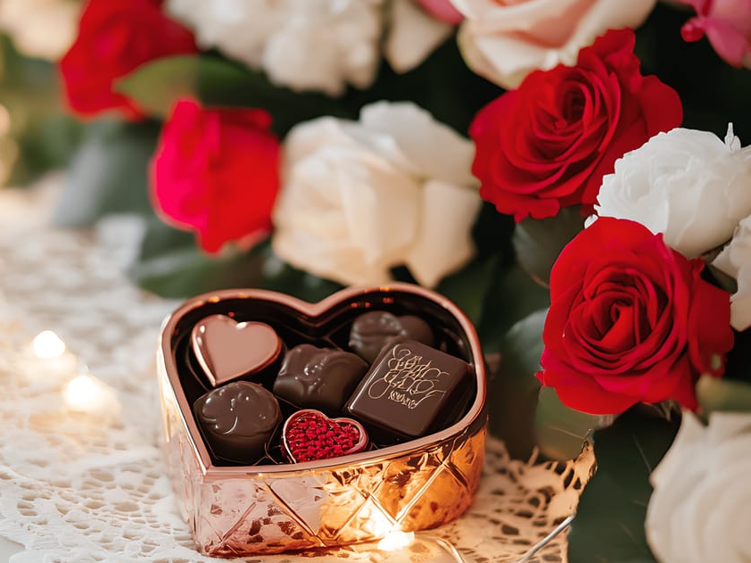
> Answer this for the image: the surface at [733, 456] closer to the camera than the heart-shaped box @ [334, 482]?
yep
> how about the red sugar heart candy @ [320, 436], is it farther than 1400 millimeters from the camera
nope
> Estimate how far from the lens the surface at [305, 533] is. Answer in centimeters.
58.2 centimeters
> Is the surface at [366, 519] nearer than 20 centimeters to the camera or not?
nope
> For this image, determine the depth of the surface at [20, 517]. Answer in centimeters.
59.4 centimeters
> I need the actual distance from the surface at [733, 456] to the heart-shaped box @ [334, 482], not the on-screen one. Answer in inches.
6.0 inches
